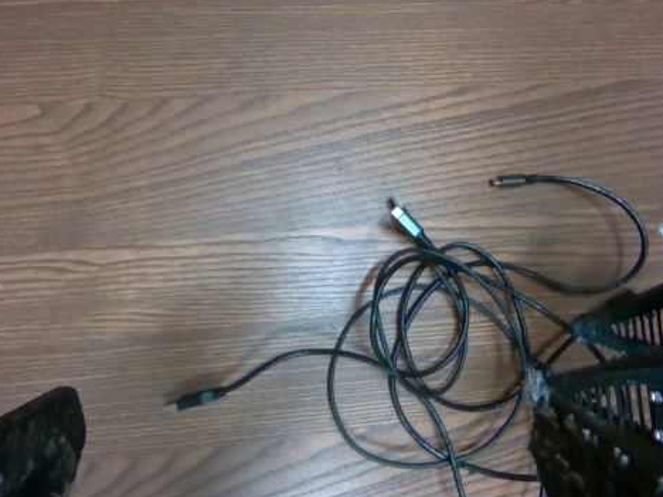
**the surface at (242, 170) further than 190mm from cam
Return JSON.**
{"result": true}

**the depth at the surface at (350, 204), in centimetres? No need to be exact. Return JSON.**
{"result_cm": 39}

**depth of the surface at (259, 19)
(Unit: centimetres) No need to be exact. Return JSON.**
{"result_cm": 40}

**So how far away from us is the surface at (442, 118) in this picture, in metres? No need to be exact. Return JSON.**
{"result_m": 0.41}

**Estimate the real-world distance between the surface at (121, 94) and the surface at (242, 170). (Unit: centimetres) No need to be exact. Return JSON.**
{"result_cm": 12}

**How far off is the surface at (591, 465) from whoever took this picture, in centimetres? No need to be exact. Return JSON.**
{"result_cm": 8}

